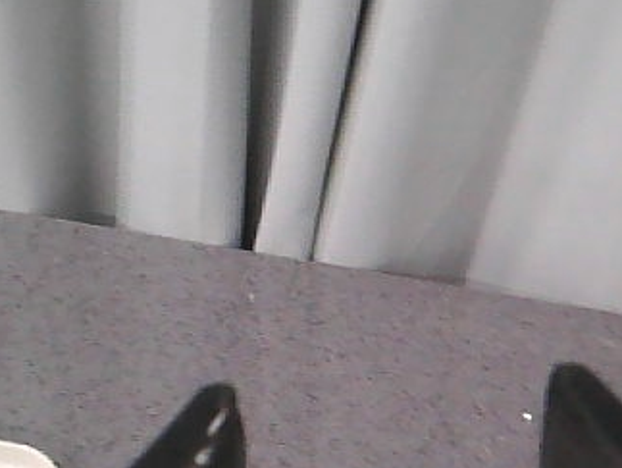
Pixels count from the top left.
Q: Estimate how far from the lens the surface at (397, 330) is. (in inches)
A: Around 25.1in.
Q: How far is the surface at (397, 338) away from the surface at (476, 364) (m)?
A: Around 0.055m.
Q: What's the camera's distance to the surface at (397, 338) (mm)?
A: Looks like 630mm.
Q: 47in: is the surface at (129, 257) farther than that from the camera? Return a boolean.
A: False
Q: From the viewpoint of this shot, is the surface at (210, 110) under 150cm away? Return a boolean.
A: True
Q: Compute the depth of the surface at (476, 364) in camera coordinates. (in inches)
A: Somewhere near 24.3in.
